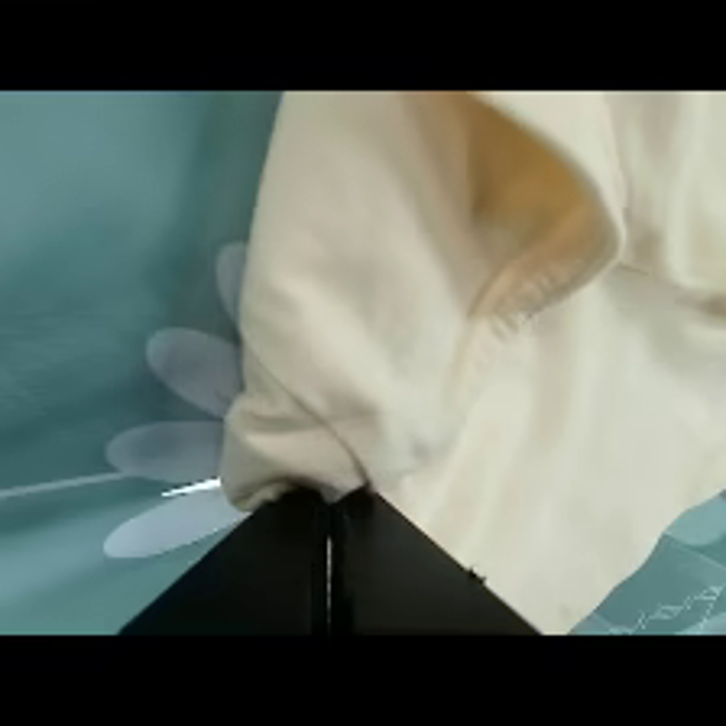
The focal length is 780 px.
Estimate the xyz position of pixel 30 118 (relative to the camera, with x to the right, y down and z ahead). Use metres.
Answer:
(-0.043, -0.036, 0.108)

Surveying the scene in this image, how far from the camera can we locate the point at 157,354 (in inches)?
5.26

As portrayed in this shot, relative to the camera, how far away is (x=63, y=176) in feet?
0.374

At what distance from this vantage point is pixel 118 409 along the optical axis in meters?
0.135

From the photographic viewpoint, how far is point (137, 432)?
13.8 cm

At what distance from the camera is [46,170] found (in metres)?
0.112

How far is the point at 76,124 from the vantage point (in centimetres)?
11.2

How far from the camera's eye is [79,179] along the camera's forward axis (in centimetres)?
11.5

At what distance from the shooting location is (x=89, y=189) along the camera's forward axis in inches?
4.58

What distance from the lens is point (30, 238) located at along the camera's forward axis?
0.115 metres
